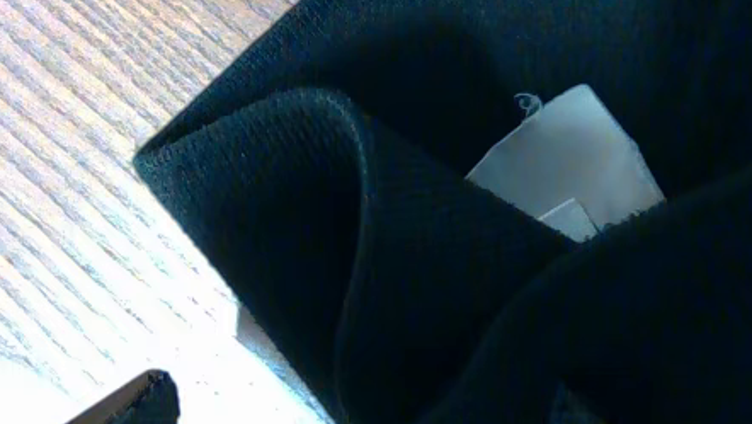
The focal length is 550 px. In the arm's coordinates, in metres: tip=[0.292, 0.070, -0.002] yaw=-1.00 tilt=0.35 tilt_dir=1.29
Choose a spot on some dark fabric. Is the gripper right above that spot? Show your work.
Dark fabric: pixel (708, 320)
Going straight down, the gripper lands at: (349, 400)
Gap right in the image ≈ 0.056 m
Gap up in the image ≈ 0.017 m
Image right, in the arm's axes = (cos(yaw), sin(yaw)) = (cos(-1.00), sin(-1.00)) = (0.540, -0.841)
Image up, in the arm's axes = (-sin(yaw), cos(yaw)) = (0.841, 0.540)
Move = gap right · image right + gap up · image up = 0.056 · (0.540, -0.841) + 0.017 · (0.841, 0.540) = (0.045, -0.038) m
Goal = tip + move = (0.292, 0.070) + (0.045, -0.038) = (0.337, 0.032) m
Distance to move = √(0.045² + (-0.038)²) = 0.059 m
Lined up (within 0.02 m)? 0.059 ≥ 0.02, so no
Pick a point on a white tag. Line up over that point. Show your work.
White tag: pixel (564, 169)
Going straight down, the gripper lands at: (349, 400)
Gap right in the image ≈ 0.033 m
Gap up in the image ≈ 0.039 m
Image right, in the arm's axes = (cos(yaw), sin(yaw)) = (cos(-1.00), sin(-1.00)) = (0.540, -0.841)
Image up, in the arm's axes = (-sin(yaw), cos(yaw)) = (0.841, 0.540)
Move = gap right · image right + gap up · image up = 0.033 · (0.540, -0.841) + 0.039 · (0.841, 0.540) = (0.051, -0.007) m
Goal = tip + move = (0.292, 0.070) + (0.051, -0.007) = (0.343, 0.063) m
Distance to move = √(0.051² + (-0.007)²) = 0.051 m
Lined up already (within 0.02 m)? 0.051 ≥ 0.02, so no
